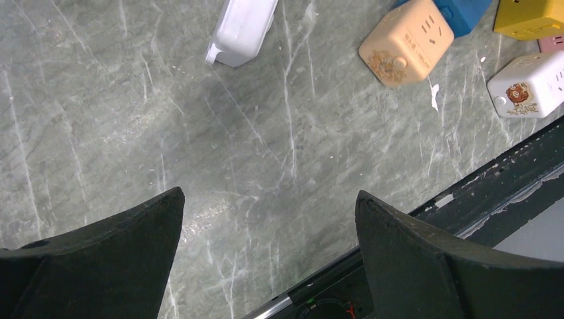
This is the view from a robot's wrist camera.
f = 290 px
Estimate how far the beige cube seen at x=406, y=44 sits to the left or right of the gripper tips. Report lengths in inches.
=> 5 inches right.
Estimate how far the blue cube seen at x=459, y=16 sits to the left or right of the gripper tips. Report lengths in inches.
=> 7 inches right.
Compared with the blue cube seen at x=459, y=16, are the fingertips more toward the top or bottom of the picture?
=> Bottom.
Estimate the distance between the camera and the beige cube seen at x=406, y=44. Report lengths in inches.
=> Approx. 10 inches.
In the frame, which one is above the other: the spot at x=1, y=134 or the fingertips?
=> The spot at x=1, y=134.
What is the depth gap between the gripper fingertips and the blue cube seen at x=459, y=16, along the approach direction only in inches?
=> Approx. 7 inches.
